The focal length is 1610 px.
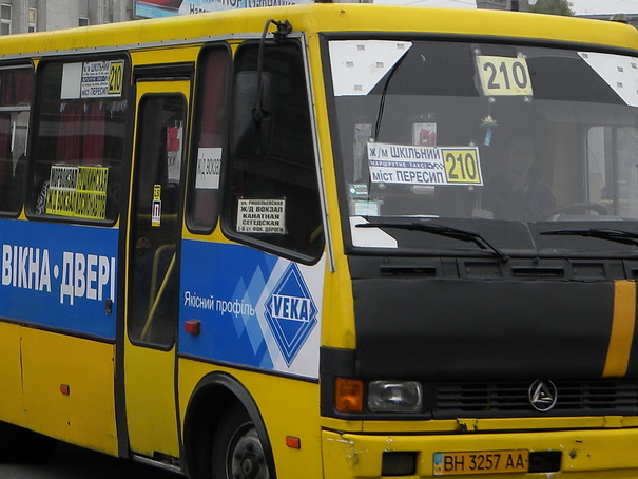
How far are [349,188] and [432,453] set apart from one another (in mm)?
1243

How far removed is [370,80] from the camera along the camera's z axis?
24.6 feet

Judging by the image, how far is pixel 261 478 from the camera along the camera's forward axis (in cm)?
783

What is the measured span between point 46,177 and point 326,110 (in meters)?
3.03

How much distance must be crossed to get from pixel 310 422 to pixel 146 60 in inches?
103

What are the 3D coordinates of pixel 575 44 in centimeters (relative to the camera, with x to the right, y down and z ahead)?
(127, -97, 805)

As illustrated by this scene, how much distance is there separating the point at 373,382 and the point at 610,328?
3.91 feet

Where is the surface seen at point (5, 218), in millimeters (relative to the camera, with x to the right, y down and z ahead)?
(-2024, -133, 10340)

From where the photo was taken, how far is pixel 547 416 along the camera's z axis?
24.1ft

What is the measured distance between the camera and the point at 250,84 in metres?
7.91

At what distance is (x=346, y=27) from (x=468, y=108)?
2.28ft

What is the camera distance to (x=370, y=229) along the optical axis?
7.21 metres

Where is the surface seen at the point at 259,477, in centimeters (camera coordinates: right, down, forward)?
(-29, 116, 783)

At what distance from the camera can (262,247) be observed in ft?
25.2

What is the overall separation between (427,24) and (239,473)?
7.79ft

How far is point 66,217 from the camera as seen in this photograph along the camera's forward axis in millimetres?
9575

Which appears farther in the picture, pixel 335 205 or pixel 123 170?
pixel 123 170

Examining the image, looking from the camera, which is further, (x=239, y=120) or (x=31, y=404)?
(x=31, y=404)

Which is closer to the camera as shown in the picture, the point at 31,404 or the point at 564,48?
the point at 564,48

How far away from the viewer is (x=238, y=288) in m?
7.84

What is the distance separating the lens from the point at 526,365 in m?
7.28
